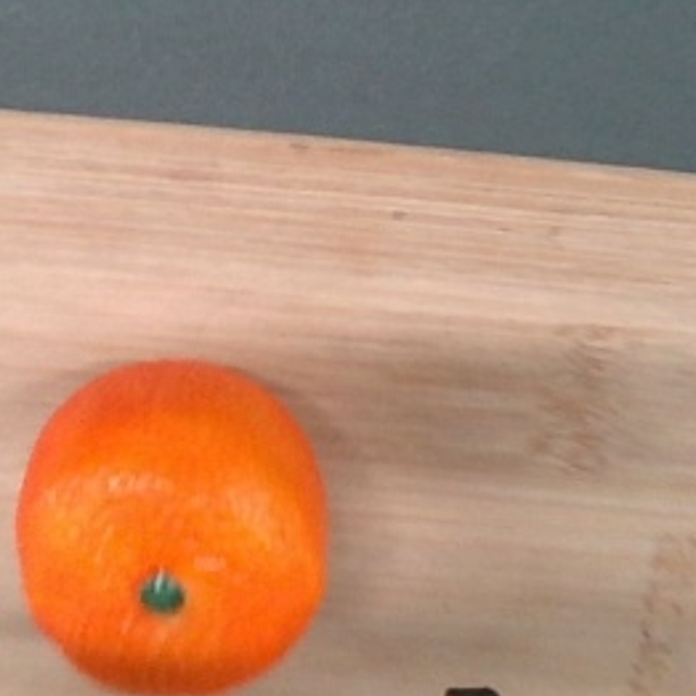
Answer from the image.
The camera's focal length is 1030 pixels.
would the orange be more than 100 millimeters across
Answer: No.
